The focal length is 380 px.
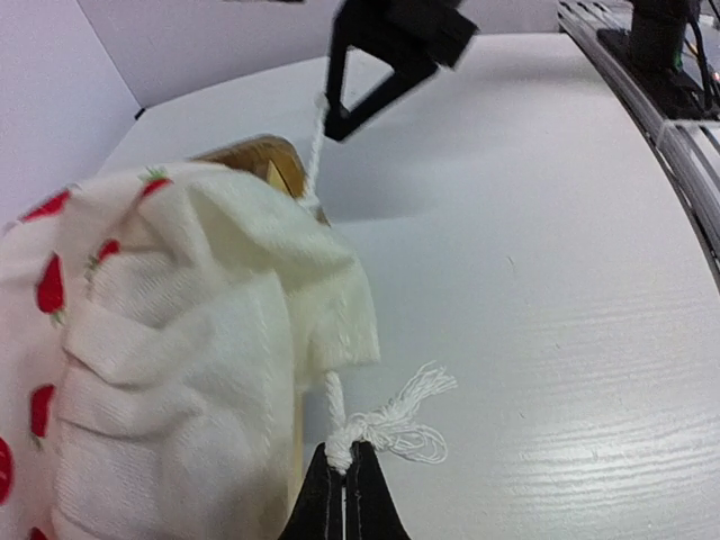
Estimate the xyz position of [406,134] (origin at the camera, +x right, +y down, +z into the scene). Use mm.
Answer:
(53, -118, 335)

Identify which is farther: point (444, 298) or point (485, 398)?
point (444, 298)

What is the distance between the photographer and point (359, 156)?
0.331 meters

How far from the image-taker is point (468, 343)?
0.207m

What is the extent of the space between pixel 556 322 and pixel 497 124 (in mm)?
199

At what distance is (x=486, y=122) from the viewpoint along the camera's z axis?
1.047ft

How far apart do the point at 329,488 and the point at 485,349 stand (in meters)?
0.153

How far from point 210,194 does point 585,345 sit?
0.203 meters

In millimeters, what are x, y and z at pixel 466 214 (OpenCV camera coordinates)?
(83, -35, 262)

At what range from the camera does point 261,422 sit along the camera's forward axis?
0.131 metres

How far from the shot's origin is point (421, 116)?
0.347 m

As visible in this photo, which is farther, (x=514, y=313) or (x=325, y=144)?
(x=325, y=144)

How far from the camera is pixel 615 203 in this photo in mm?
232

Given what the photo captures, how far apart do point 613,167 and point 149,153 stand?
54.9 cm

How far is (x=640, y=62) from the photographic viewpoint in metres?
0.289

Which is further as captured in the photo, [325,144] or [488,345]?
[325,144]

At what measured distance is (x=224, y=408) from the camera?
0.132 meters
